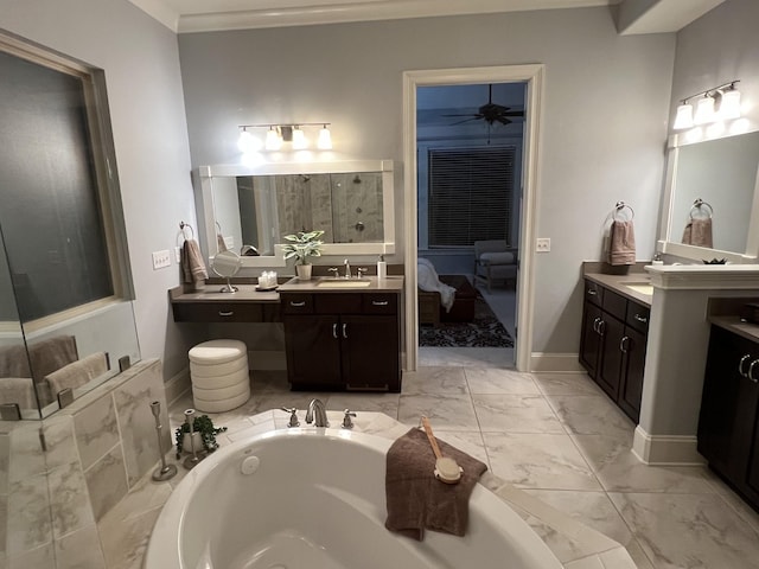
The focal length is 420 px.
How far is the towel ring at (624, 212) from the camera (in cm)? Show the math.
Endpoints: (612, 212), (634, 212)
Physical span ≈ 17.1 cm
Span in pixels = 634 − 612 = 22 px
Depth = focal length × physical span ÷ span in pixels = 420 × 17.1 ÷ 22 = 326.5 cm
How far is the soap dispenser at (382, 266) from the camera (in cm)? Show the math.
Endpoints: (381, 254), (381, 279)
Physical span ≈ 20.4 cm
Span in pixels = 279 − 254 = 25 px
Depth = focal length × physical span ÷ span in pixels = 420 × 20.4 ÷ 25 = 342.7 cm
